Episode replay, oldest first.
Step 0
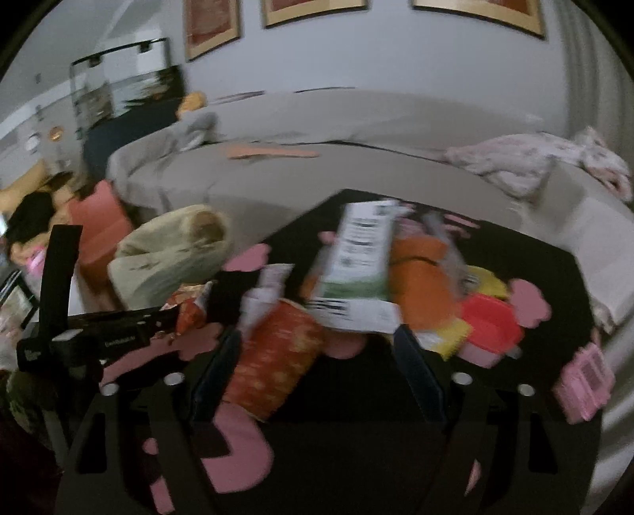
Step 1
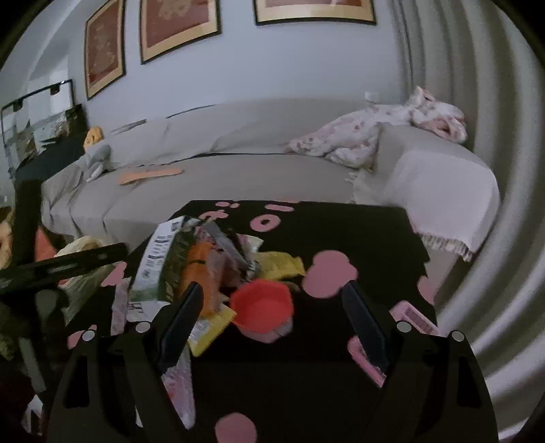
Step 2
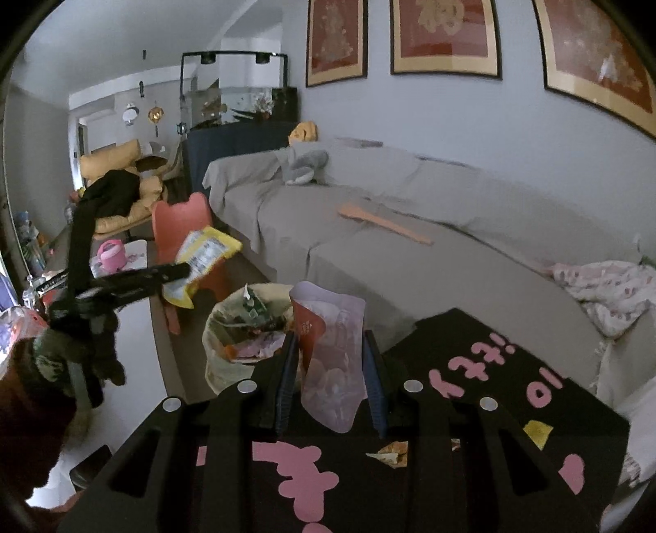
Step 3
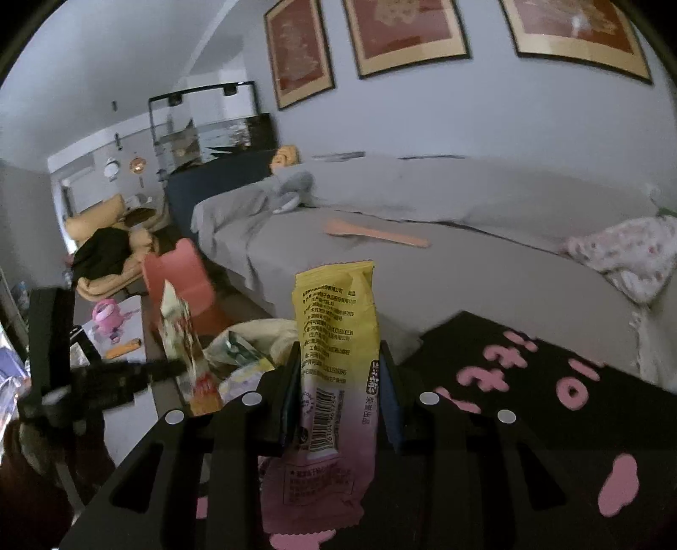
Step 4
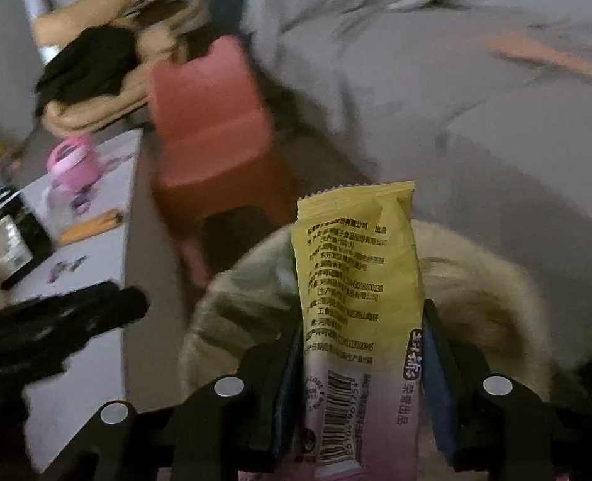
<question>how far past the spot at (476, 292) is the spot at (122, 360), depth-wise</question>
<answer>19.0 cm</answer>
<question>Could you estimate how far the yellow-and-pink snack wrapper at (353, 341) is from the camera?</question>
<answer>9.5 cm</answer>
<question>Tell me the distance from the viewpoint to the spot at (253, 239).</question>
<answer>116.6 cm</answer>
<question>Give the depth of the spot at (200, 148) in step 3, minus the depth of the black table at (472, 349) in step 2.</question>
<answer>128.4 cm</answer>
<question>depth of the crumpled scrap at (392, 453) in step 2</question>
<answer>22.3 cm</answer>
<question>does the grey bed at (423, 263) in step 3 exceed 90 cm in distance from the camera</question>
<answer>No</answer>
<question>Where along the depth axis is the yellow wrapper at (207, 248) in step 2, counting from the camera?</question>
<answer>29.6 cm</answer>
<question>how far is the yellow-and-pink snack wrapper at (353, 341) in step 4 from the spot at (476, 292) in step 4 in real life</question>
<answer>17.1 cm</answer>
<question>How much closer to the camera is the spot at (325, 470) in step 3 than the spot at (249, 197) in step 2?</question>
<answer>126.3 cm</answer>
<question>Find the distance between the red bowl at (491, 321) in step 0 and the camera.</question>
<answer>19.3 cm</answer>
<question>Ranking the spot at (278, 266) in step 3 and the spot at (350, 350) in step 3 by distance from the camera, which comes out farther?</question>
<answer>The spot at (278, 266) in step 3</answer>
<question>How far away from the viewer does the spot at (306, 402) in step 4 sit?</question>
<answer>8.9 cm</answer>
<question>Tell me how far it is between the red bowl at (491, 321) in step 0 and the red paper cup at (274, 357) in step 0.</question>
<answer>20.4 cm</answer>
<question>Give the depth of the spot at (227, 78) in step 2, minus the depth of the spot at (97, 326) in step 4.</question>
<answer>221.4 cm</answer>
